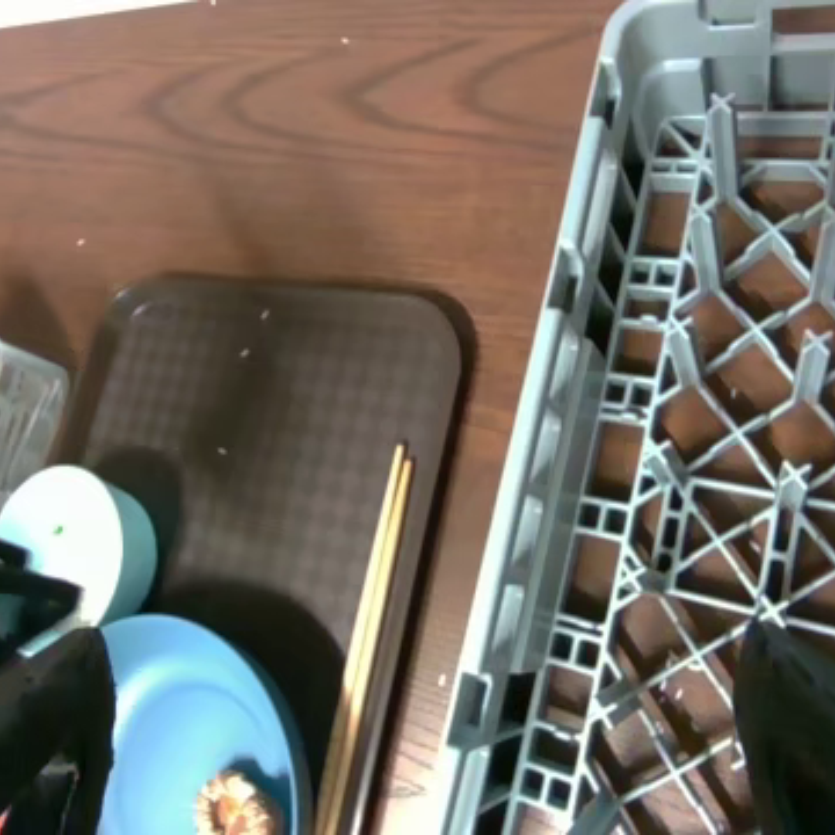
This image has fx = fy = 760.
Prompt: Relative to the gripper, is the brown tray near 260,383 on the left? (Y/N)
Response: Y

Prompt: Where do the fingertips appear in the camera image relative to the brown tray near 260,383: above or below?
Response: The fingertips appear below the brown tray near 260,383 in the camera image.

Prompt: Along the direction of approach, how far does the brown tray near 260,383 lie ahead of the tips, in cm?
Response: Something like 39.3 cm.

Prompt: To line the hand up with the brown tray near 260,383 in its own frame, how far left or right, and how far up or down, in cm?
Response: It's 11.6 cm left and 12.0 cm down.

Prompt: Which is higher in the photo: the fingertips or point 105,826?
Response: The fingertips are higher in the photo.

